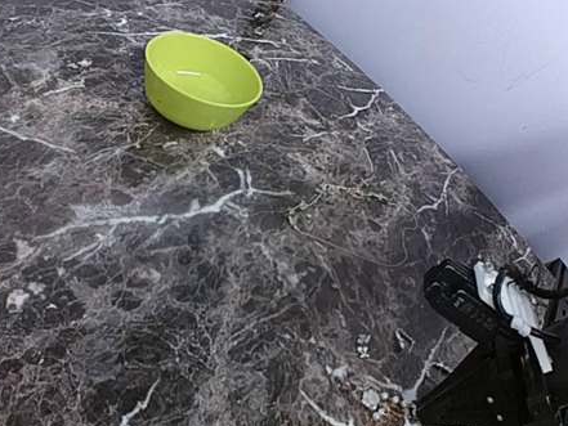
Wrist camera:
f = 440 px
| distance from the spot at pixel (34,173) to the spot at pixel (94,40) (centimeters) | 20.3 |
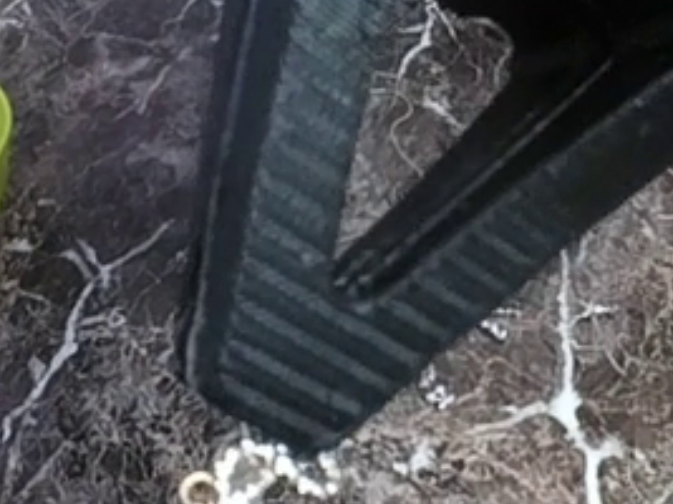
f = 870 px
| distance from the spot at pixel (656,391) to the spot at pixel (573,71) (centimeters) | 29.6 |
